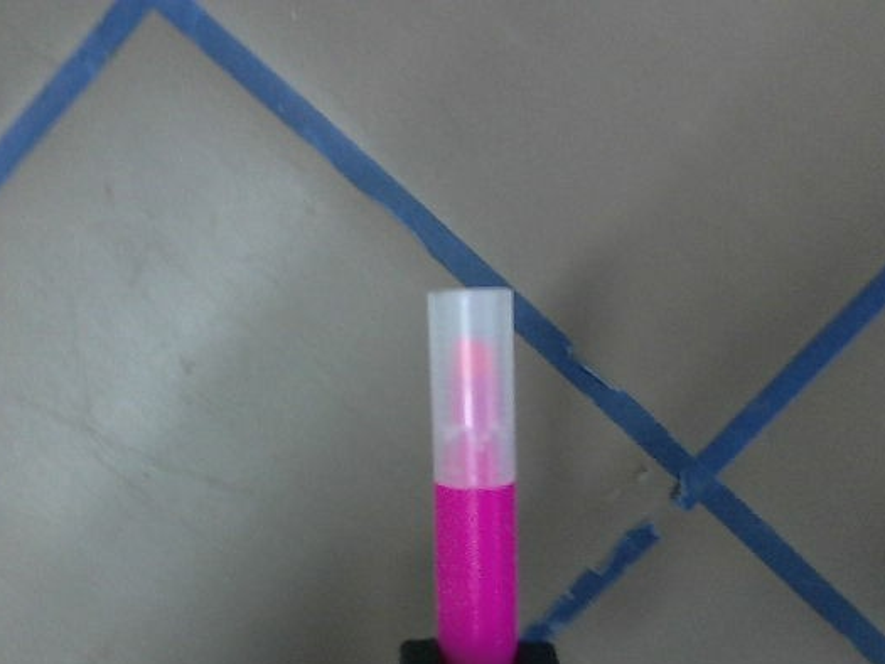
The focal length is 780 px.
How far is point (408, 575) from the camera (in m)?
0.257
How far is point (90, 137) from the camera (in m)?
0.237
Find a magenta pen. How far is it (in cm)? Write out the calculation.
Location: (472, 405)
Endpoints: (437, 549), (515, 548)
Size in the image = √((515 − 437)² + (549 − 548)²) = 78 px
Actual size ≈ 1.5 cm
Depth = focal length × actual size ÷ size in the image = 780 × 1.5 ÷ 78 = 15.0 cm
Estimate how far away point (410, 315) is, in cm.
24.4
